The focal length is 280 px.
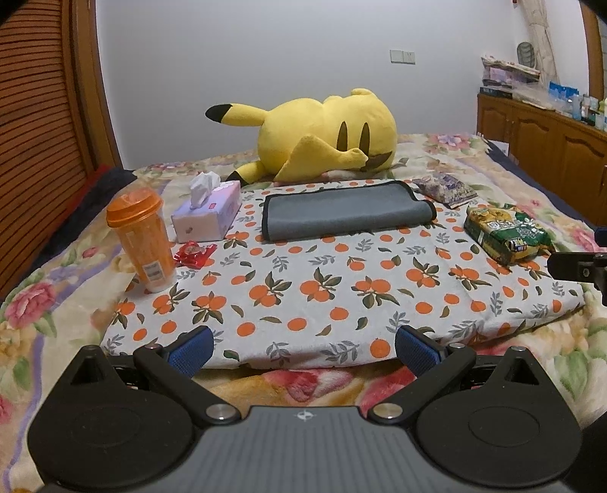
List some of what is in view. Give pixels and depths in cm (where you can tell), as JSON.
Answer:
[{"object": "orange cup", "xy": [142, 239], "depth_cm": 32.2}, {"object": "yellow plush", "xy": [323, 136]}, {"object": "orange-print cloth", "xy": [323, 288], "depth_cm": 35.0}, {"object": "red wrapper", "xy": [193, 254], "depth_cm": 42.2}, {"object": "tissue box", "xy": [209, 214], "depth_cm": 45.1}]

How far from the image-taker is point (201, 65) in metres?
1.411

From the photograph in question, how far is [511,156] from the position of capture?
135.3cm

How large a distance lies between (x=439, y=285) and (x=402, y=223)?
0.155 metres

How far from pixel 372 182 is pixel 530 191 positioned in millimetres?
507

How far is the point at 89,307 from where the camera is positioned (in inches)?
14.39

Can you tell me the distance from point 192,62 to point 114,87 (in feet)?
1.951

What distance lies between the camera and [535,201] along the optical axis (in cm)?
57.8

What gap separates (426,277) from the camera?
348 mm

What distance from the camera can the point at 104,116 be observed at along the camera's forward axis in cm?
139.6

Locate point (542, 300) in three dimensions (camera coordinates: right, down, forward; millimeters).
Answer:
(326, 68, 278)

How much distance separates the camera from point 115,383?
0.198 feet

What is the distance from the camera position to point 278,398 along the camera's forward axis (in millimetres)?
233

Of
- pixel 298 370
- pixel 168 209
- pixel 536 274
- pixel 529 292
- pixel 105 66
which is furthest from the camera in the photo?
pixel 105 66

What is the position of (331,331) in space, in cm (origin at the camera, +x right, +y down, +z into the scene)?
(2.9, 8.9, 28.7)

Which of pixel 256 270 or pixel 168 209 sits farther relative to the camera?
pixel 168 209

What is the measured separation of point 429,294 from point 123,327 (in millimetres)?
394

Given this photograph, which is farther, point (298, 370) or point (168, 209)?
point (168, 209)
